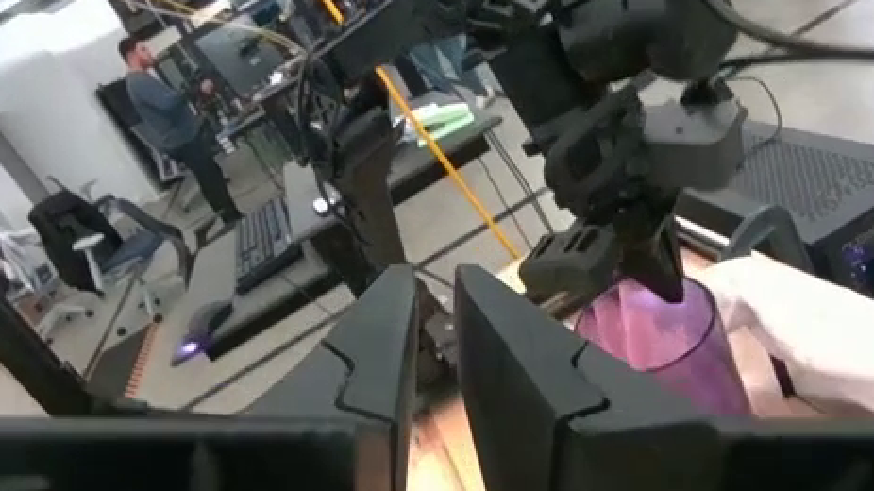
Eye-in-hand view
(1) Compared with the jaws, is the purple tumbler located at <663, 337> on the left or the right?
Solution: right
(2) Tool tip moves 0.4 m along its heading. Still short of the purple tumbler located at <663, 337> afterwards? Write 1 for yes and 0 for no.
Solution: 0
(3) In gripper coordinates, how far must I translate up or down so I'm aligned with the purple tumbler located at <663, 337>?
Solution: down 0.198 m
